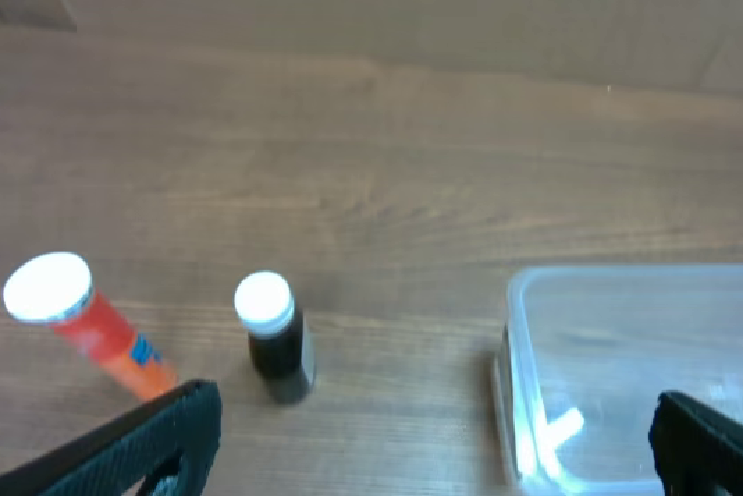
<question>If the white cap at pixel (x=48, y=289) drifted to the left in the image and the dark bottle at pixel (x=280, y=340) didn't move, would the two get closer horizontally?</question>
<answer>no</answer>
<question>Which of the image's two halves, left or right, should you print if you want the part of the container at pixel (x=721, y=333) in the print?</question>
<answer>right</answer>
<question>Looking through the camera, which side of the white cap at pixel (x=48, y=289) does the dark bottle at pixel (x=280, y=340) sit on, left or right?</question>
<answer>right</answer>
